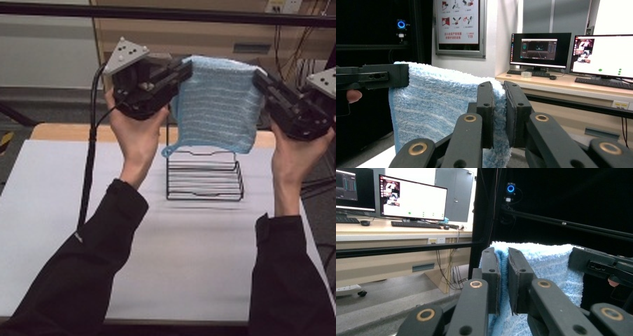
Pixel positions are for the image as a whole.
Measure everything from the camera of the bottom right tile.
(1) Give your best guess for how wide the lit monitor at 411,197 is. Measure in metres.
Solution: Around 0.34 metres, I'd say.
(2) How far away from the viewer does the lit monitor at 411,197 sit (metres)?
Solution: Its depth is about 1.47 metres.
